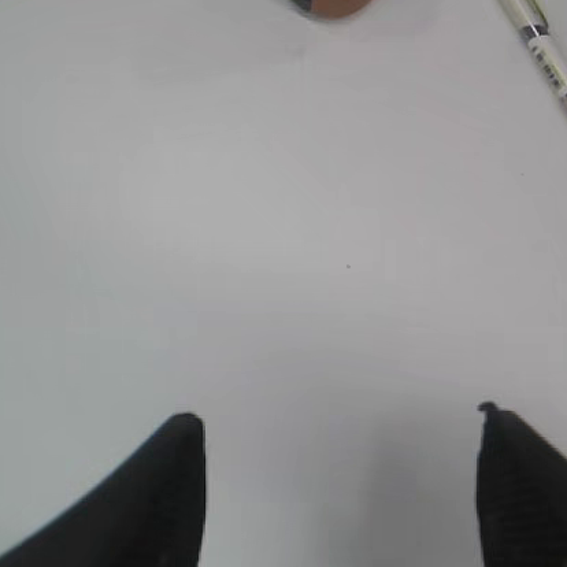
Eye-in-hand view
### How much lateral travel brings the tool tip in line with the pen at [518, 3]?
a) left: 3.6 inches
b) right: 3.6 inches
b)

### Along the gripper's pointing direction, would the pen at [518, 3] lie beyond a 5.7 inches advance?
a) No
b) Yes
b)

### To center the gripper's aim on the pen at [518, 3], which vertical direction in the camera picture?
a) down
b) up
b)

